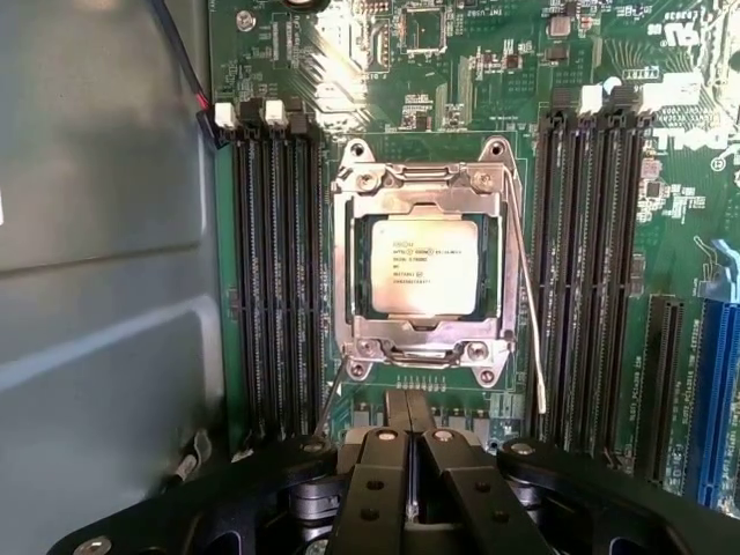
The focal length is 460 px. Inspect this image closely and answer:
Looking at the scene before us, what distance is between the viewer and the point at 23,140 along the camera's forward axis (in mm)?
108

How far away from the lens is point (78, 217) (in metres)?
0.126

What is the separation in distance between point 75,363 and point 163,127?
0.288 feet

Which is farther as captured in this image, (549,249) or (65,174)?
(549,249)

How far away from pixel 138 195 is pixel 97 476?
0.090m

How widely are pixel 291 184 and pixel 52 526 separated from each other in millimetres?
139

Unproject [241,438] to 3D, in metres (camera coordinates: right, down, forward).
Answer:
(-0.061, 0.074, 0.214)

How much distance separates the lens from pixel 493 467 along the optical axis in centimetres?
9.3

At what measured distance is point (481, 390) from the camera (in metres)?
0.198

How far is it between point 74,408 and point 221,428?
9.4 centimetres

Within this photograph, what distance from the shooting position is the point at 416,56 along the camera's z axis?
181mm

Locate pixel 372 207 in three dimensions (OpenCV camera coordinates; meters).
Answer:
(0.001, -0.031, 0.185)

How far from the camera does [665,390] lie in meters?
0.182

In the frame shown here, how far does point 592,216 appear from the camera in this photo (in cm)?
17.9

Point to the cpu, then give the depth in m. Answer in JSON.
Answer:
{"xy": [424, 265], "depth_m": 0.186}

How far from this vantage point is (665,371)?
0.593 feet

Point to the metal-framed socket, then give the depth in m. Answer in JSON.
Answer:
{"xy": [422, 185], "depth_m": 0.183}
